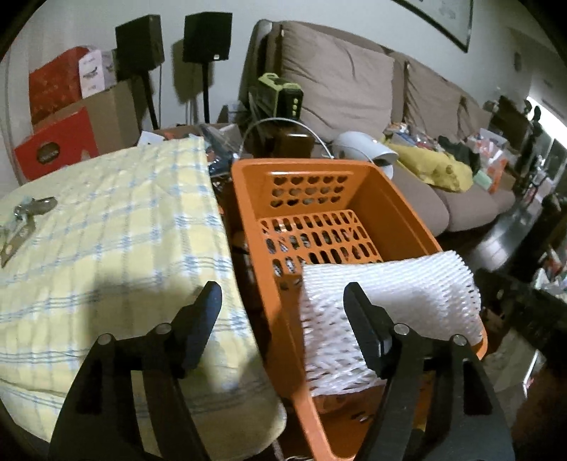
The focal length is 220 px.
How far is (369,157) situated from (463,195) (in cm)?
53.3

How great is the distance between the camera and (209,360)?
0.10m

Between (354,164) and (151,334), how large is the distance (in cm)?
33.6

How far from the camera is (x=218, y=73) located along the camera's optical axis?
81.2 cm

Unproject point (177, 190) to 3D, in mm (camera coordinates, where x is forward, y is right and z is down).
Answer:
(201, -105, -38)

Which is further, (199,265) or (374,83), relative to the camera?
(374,83)

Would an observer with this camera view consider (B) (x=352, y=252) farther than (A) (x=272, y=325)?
Yes

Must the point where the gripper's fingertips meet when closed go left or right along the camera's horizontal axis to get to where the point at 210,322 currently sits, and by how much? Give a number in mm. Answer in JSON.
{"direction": "left", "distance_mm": 32}

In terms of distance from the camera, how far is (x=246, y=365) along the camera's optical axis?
0.11 meters

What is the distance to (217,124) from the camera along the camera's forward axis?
68.0cm

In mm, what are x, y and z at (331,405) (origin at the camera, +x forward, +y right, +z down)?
(163, 51, 180)

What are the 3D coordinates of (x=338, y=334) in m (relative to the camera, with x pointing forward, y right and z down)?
(0.150, 0.044, 0.081)

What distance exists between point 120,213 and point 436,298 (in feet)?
1.08

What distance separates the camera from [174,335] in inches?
2.68

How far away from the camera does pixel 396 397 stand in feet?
0.13

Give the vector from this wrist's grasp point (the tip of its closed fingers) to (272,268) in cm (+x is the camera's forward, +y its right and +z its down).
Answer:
(13.8, -1.1, 1.5)

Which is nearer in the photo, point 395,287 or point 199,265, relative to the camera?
point 199,265

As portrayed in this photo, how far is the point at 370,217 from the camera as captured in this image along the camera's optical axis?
0.34 metres

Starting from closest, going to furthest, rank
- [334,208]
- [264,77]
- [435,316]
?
[435,316] → [334,208] → [264,77]

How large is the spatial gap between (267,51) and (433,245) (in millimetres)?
927

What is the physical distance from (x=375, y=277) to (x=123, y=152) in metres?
0.38

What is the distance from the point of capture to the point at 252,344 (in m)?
0.13

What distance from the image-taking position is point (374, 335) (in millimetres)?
70

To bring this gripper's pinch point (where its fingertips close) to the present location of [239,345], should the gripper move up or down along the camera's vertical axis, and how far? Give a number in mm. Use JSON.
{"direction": "down", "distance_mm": 38}

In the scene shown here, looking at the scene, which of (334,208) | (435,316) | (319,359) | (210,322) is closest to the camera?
(210,322)

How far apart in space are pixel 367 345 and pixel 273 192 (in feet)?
0.87

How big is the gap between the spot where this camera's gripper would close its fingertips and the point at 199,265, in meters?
0.06
